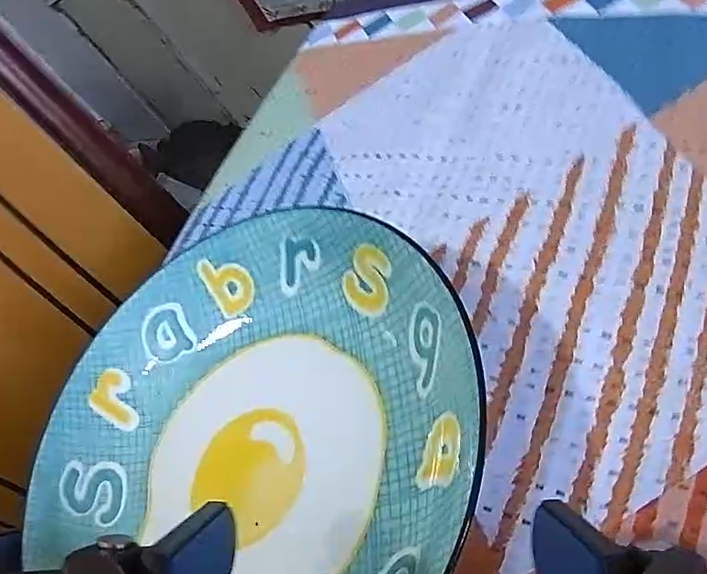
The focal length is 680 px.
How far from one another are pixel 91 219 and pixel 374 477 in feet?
1.176

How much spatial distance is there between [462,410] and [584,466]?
0.040 meters

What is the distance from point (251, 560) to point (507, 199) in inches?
6.34

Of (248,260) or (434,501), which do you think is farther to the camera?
(248,260)

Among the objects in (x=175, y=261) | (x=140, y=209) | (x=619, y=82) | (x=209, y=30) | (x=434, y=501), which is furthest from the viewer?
(x=209, y=30)

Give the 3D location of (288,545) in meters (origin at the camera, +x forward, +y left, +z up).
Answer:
(0.213, 0.022, -0.084)

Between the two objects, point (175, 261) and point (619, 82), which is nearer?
point (619, 82)

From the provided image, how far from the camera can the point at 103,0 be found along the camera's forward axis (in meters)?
1.643

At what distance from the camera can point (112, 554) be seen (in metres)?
0.095

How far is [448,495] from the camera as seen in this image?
178 mm

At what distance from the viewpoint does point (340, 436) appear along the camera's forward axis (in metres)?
0.226

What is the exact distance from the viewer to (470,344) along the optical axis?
188mm

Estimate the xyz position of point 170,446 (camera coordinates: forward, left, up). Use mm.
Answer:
(266, 75, -63)

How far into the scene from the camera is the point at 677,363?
186 mm

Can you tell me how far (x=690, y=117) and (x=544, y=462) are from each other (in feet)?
0.468

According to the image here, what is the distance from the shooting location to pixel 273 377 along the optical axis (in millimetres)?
257

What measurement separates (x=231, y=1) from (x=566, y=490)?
1.507 metres

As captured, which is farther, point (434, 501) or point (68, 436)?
point (68, 436)

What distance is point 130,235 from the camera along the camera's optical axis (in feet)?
1.656

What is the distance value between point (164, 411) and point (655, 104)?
0.235 meters

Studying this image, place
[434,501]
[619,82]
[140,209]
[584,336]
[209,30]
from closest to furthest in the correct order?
[434,501] < [584,336] < [619,82] < [140,209] < [209,30]

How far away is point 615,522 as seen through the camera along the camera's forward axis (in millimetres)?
171

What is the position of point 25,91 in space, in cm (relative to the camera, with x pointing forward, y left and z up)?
(43.4, 23.1, 14.3)
